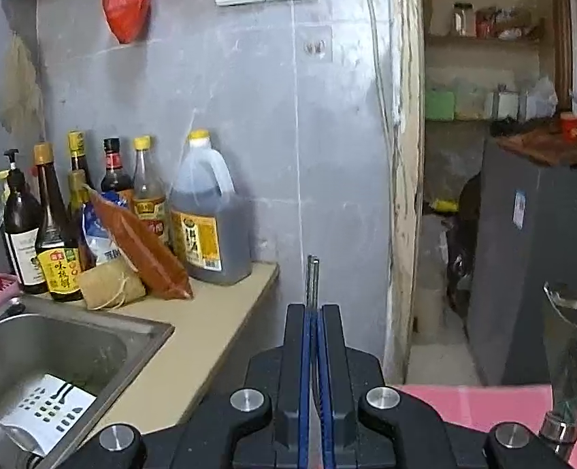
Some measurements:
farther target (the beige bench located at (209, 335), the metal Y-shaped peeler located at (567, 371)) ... the beige bench
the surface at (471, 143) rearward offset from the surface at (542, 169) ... 86.6 cm
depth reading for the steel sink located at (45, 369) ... 62.1 cm
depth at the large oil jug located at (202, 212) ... 66.4 cm
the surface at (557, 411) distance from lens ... 14.8 cm
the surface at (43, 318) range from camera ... 61.9 cm
